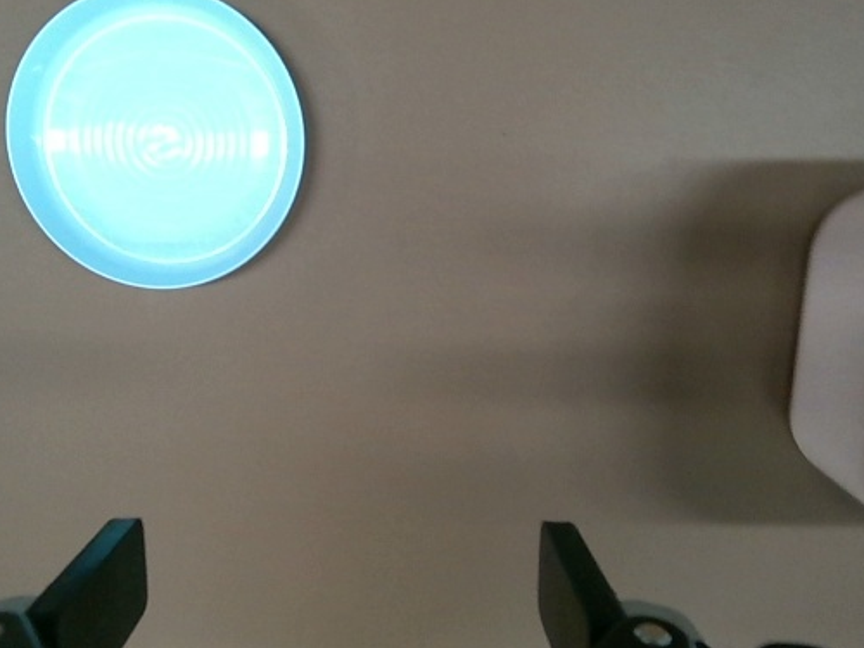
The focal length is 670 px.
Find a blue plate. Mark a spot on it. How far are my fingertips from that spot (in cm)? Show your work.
Where the fingertips would meet: at (342, 559), depth: about 16.4 cm
Blue plate: at (156, 133), depth: about 42.7 cm
Ahead = object depth - fingertip depth = 42.7 - 16.4 = 26.3 cm
Right of the fingertips: about -13.5 cm
Down from the fingertips: about -17.3 cm
Straight-line distance = sqrt(ahead^2 + right^2 + down^2) = sqrt(26.3^2 + (-13.5)^2 + (-17.3)^2) = 34.3 cm
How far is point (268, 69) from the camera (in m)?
0.415
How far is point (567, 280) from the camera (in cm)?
44.9
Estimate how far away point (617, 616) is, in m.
0.116
